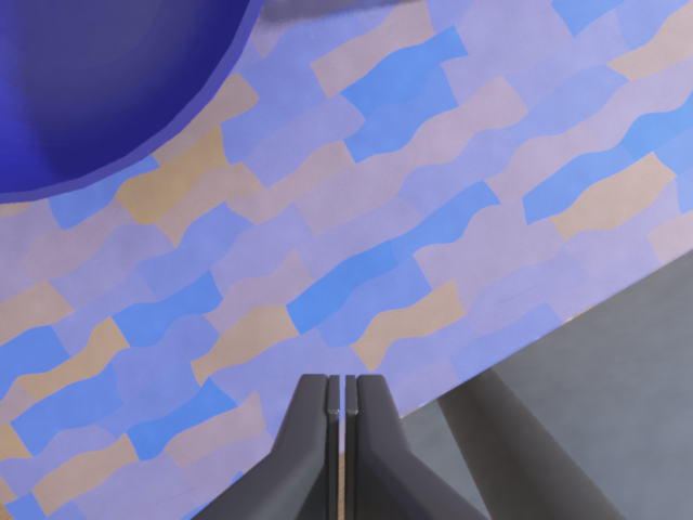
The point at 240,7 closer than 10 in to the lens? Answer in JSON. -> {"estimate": true}
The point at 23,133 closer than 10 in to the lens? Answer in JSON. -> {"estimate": true}
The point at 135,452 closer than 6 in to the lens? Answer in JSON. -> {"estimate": false}
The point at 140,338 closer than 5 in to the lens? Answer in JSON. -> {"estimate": false}
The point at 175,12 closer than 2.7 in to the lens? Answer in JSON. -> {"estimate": false}
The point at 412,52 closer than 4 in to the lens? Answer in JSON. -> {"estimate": false}
